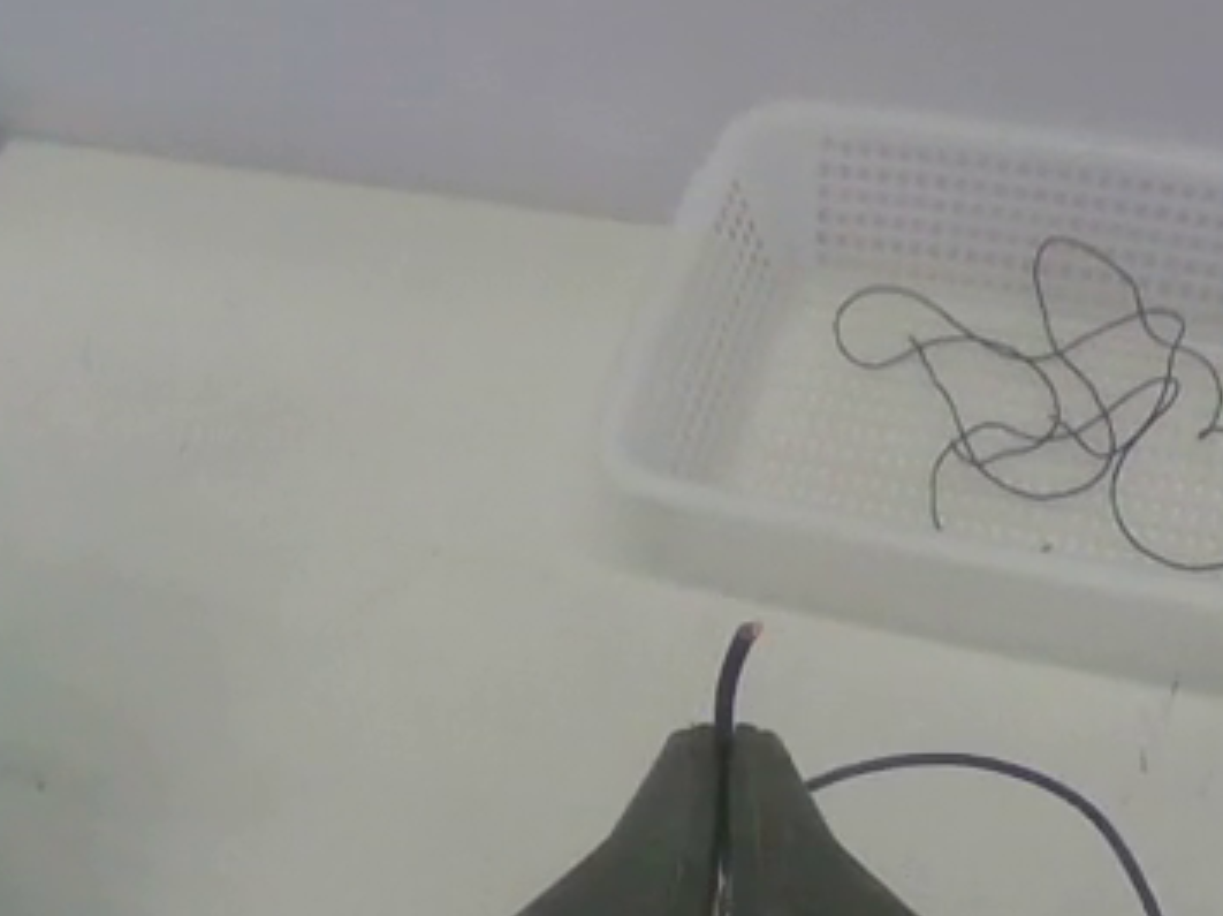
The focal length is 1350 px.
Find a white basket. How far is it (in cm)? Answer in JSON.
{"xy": [772, 461], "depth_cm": 72.4}
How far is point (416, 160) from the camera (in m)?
0.841
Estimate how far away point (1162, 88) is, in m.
0.658
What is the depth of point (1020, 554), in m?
0.567
